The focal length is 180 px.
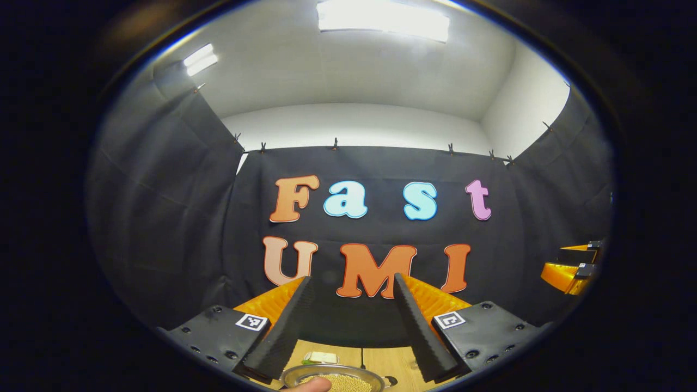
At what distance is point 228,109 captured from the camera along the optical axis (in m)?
2.269

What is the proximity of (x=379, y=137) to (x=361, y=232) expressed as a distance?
71.01 inches

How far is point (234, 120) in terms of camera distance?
2.317 m

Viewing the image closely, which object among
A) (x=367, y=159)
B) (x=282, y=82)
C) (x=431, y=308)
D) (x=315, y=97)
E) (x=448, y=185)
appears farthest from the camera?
(x=315, y=97)

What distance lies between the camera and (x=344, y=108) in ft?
7.732

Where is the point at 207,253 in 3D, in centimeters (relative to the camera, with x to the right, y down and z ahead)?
(-76.5, 34.1, 66.8)

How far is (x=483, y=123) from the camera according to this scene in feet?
6.325

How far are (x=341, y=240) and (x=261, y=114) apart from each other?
2.765m

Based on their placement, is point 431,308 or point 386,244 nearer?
point 431,308

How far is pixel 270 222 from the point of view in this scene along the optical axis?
0.902m

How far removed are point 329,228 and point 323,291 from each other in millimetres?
369

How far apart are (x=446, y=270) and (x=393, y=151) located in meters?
0.851

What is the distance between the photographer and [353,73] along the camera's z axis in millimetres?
1704

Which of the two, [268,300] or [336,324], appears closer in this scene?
[268,300]

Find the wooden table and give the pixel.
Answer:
(381, 362)

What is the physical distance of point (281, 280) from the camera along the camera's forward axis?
2.480 ft

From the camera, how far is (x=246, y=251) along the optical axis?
0.833 metres

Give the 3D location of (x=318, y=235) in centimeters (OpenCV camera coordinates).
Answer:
(-14.7, 21.3, 84.7)
